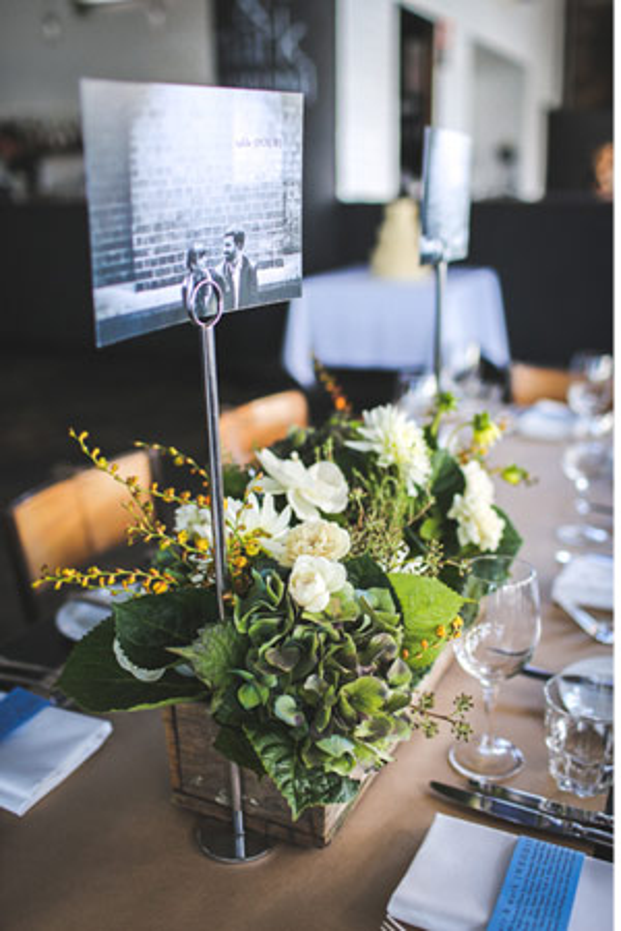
the metal photo holder stand near x=212, y=828 span (metres)	0.342
the wine glass near x=495, y=654 or the yellow wildflower sprig near x=110, y=578 in front	yellow wildflower sprig
